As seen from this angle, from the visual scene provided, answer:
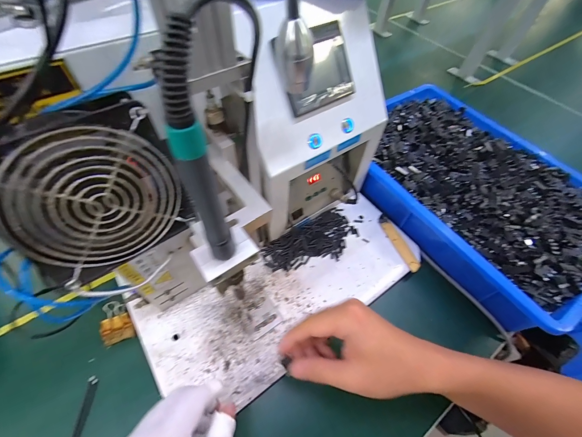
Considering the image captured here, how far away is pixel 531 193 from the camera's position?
431mm

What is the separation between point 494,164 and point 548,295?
230 mm

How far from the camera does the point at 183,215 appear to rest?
253mm

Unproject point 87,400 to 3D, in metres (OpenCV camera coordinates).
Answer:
(-0.237, 0.212, 0.312)

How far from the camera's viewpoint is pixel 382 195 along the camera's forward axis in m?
0.443

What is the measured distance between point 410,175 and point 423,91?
25.5cm

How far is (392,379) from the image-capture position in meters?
0.251

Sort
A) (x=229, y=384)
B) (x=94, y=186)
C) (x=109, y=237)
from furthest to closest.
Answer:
1. (x=229, y=384)
2. (x=109, y=237)
3. (x=94, y=186)

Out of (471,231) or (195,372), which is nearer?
(195,372)

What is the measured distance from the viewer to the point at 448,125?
0.511 meters

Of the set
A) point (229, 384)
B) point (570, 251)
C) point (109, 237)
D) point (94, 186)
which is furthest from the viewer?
point (570, 251)

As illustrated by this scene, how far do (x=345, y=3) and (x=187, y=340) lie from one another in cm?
44.8

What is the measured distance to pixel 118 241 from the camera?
225 millimetres

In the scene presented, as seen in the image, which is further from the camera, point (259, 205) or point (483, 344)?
point (483, 344)

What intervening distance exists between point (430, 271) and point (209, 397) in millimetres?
341

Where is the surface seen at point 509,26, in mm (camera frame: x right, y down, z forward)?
(599, -525, 750)

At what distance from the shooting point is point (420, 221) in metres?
0.400

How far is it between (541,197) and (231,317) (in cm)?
49.6

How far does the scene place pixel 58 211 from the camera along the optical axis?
18.8cm

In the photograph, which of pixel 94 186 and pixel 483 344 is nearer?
pixel 94 186

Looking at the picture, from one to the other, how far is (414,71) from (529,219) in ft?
2.792

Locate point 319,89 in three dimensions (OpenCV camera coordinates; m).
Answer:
(0.032, -0.142, 0.300)

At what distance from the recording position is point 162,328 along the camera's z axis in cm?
34.2
